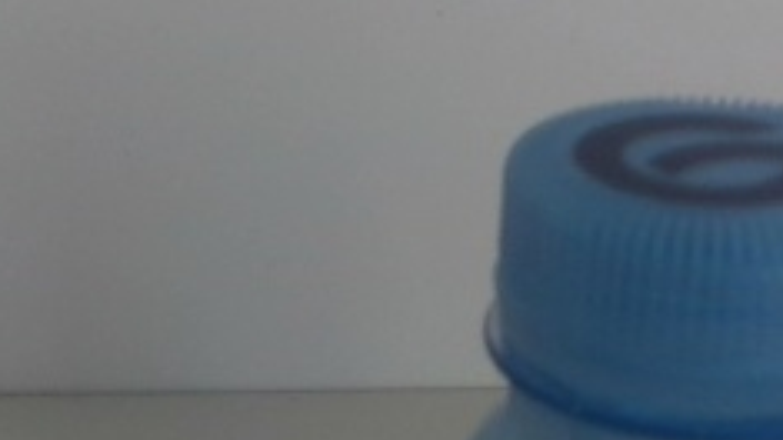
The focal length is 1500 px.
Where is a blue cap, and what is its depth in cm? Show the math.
Pixel: (711, 221)
Edges: (688, 433), (722, 105)
Span in pixels = √((722 − 688)² + (433 − 105)²) = 330 px
True span ≈ 8.2 cm
Distance = focal length × true span / span in pixels = 1500 × 8.2 / 330 = 37.3 cm
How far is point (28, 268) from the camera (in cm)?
37.1
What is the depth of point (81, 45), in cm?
33.9
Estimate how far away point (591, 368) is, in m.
0.380
